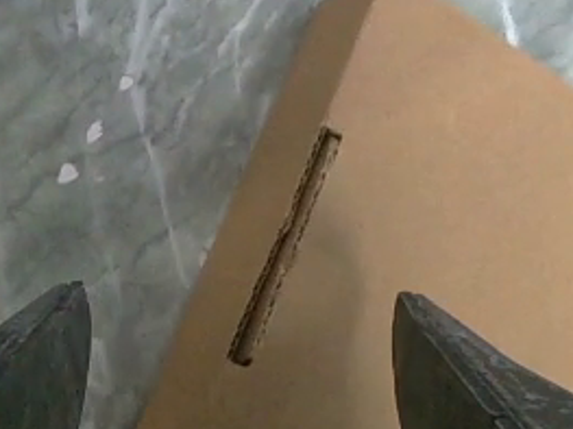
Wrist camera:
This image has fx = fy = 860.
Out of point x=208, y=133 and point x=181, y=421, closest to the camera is point x=181, y=421.
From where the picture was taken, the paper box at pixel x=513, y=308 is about 18cm away.
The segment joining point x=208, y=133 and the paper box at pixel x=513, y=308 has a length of 8cm.
